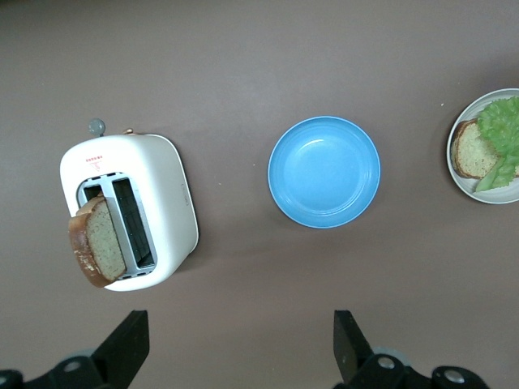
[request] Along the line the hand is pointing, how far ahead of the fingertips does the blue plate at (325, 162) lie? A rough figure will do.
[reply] 16 inches
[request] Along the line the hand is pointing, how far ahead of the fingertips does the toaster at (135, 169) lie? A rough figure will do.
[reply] 11 inches
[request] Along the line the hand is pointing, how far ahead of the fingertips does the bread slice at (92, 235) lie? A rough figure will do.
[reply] 9 inches
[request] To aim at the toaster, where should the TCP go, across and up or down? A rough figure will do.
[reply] Left: 6 inches, up: 3 inches
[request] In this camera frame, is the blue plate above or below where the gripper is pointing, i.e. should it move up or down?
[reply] Up
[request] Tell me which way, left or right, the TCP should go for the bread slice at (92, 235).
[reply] Left
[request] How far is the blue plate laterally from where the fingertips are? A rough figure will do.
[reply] Right: 5 inches
